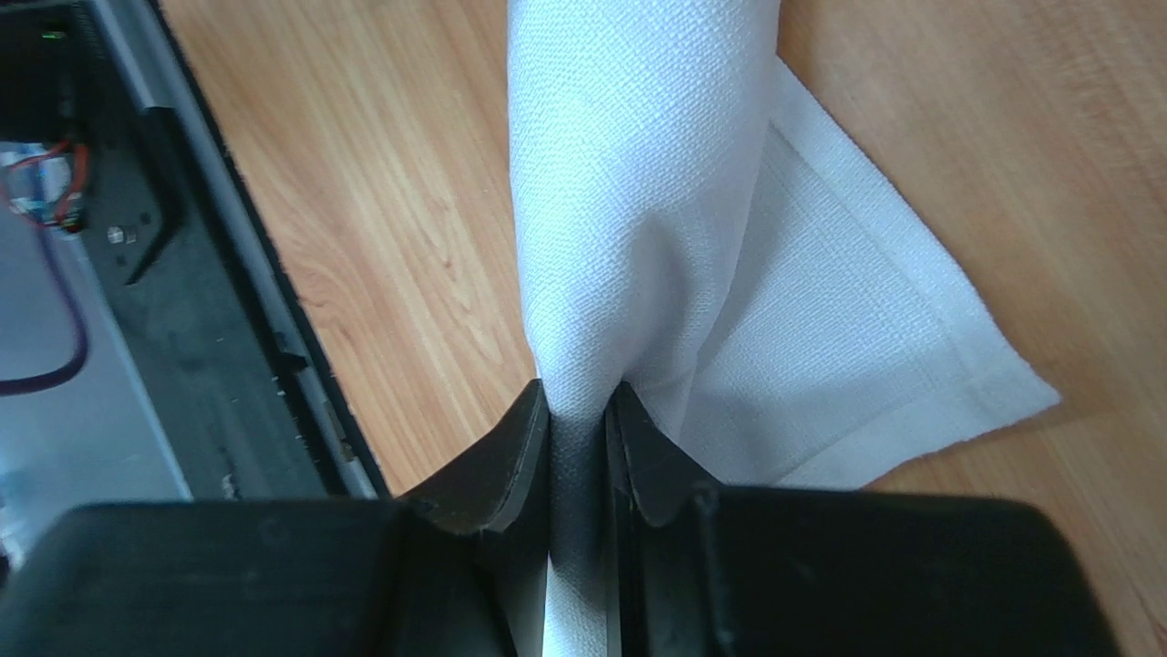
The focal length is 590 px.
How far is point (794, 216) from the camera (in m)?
0.125
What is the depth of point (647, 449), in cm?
9.7
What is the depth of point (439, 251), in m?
0.188
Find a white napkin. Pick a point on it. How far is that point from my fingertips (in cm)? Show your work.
Where the fingertips would meet: pixel (573, 394), depth ≈ 14.9 cm
White napkin: pixel (743, 281), depth ≈ 13.2 cm
Forward = object depth - fingertip depth = 13.2 - 14.9 = -1.7 cm
Right of the fingertips ≈ 3.8 cm
Down from the fingertips ≈ -2.7 cm
Straight-line distance = sqrt(forward^2 + right^2 + down^2) = sqrt((-1.7)^2 + 3.8^2 + (-2.7)^2) = 5.0 cm
